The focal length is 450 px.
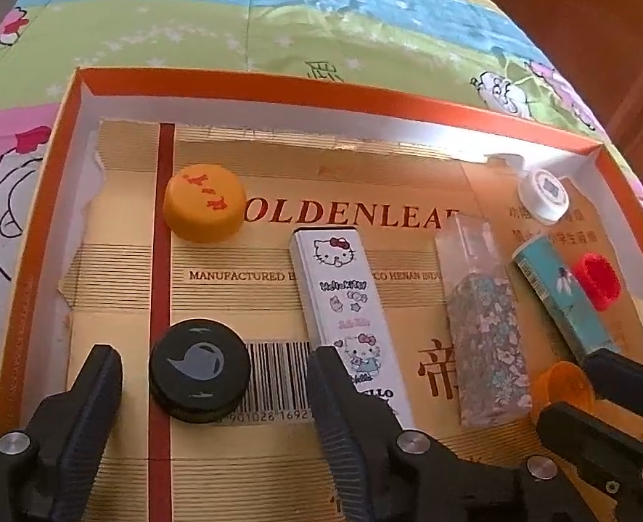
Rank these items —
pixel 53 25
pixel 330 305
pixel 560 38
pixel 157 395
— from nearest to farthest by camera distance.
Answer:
pixel 157 395 → pixel 330 305 → pixel 53 25 → pixel 560 38

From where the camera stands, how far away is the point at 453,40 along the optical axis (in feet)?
1.089

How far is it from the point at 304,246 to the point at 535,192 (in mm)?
142

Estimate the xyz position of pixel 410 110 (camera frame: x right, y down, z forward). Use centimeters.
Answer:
(4.4, -6.9, 20.0)

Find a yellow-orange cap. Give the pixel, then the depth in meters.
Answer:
[205, 202], 0.151 meters

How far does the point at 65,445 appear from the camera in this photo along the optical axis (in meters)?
0.070

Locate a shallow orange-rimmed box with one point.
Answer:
[38, 208]

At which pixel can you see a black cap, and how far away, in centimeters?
(201,380), 11.7 centimeters

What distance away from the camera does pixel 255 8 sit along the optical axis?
27.5 cm

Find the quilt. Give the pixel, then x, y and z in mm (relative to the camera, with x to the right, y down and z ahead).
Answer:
[263,19], at (-32, -160, 267)

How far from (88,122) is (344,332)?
0.129 metres

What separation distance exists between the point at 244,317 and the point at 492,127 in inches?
6.38

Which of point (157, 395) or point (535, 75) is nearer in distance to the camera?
point (157, 395)

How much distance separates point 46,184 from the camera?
0.117 meters

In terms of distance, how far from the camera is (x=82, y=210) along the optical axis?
146 mm

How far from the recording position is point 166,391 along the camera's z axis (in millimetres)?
113

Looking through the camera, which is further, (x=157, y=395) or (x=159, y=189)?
(x=159, y=189)

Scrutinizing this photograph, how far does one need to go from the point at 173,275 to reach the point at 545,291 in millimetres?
159

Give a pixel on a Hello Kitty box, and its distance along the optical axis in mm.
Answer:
(350, 317), 143 mm

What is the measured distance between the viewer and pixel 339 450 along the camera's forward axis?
0.303 ft

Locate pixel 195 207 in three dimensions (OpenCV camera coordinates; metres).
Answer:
(-0.043, -0.018, 0.149)

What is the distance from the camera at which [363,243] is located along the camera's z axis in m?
0.177
